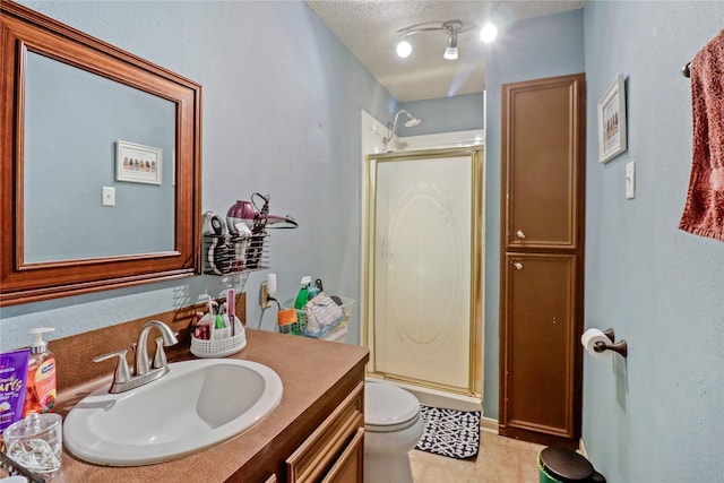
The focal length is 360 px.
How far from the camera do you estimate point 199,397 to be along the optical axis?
1022 millimetres

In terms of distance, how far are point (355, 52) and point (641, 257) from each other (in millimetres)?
2061

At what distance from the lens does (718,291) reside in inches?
27.0

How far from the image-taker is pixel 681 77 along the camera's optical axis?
32.7 inches

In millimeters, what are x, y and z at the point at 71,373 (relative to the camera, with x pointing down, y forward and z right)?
(326, 890, -716)

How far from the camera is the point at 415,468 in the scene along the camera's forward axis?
184 centimetres

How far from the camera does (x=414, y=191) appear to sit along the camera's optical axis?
8.38 feet

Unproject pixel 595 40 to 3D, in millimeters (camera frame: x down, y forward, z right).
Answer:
(-961, 1723, 1115)

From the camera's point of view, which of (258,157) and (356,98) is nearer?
(258,157)

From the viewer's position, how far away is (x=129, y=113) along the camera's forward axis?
1047 millimetres

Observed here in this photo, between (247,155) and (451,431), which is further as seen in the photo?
(451,431)

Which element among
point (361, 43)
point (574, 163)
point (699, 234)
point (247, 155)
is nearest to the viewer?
point (699, 234)

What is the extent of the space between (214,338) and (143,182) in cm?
52

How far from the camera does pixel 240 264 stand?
1331 mm

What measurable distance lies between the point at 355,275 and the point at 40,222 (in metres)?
1.83

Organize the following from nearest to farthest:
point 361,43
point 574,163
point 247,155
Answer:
point 247,155 < point 574,163 < point 361,43

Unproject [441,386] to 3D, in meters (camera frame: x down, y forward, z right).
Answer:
(1.01, 2.52, 0.56)

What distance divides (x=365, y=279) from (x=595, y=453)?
159cm

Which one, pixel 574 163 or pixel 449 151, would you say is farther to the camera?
pixel 449 151

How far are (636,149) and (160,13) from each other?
1564 millimetres

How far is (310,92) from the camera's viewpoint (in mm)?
1951

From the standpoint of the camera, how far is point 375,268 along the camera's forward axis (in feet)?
8.82

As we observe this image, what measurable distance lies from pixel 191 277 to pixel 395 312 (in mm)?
1678
